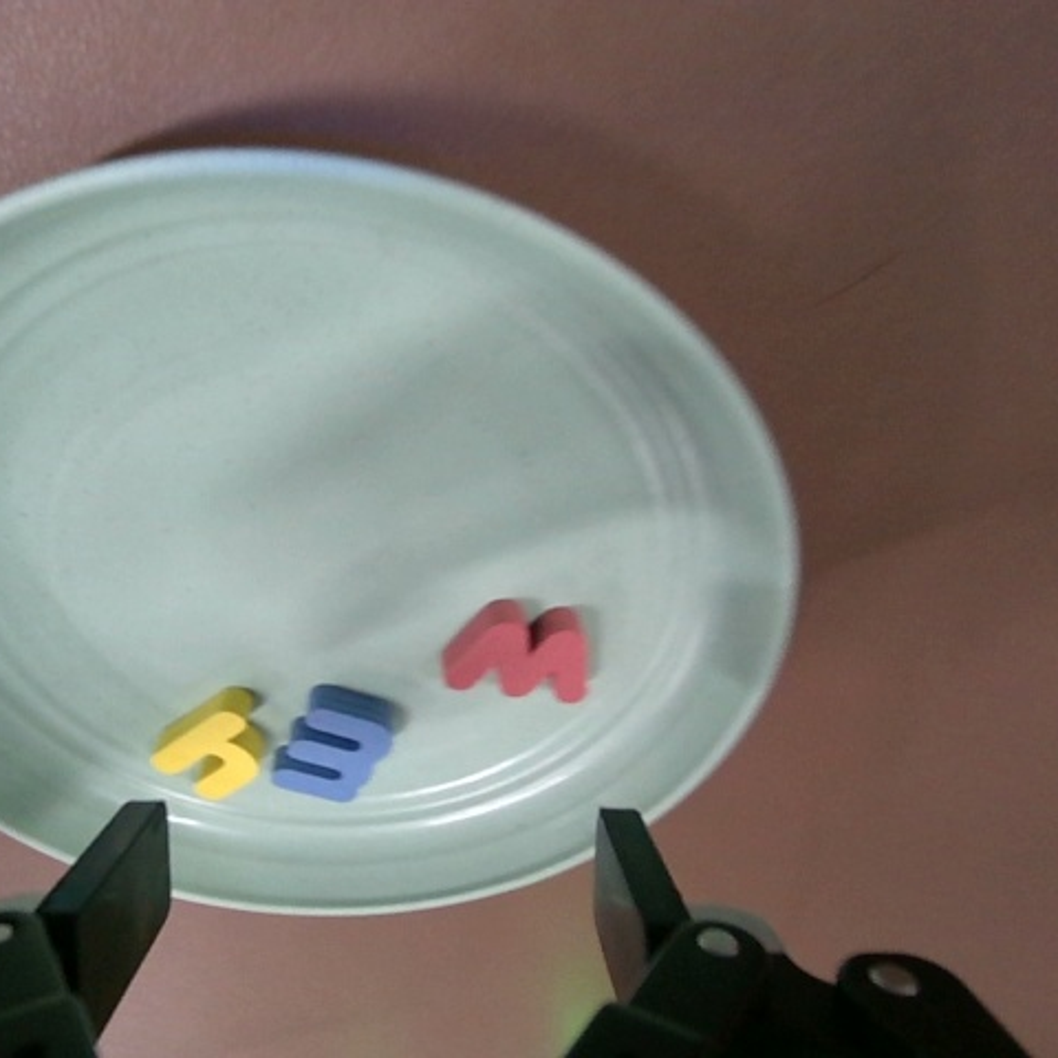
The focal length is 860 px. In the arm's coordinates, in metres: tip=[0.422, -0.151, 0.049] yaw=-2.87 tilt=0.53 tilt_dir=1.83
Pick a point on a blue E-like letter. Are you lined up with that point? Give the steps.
Blue E-like letter: pixel (336, 743)
Where the gripper would land: (393, 662)
Offset right in the image ≈ -0.016 m
Offset up in the image ≈ -0.023 m
Image right, in the arm's axes = (cos(yaw), sin(yaw)) = (cos(-2.87), sin(-2.87)) = (-0.963, -0.268)
Image up, in the arm's axes = (-sin(yaw), cos(yaw)) = (0.268, -0.963)
Move = offset right × image right + offset up × image up = -0.016 × (-0.963, -0.268) + (-0.023) × (0.268, -0.963) = (0.009, 0.026) m
Goal = tip + move = (0.422, -0.151) + (0.009, 0.026) = (0.431, -0.125) m
Distance to move = √(0.009² + 0.026²) = 0.028 m
Lined up (within 0.02 m)? 0.028 ≥ 0.02, so no
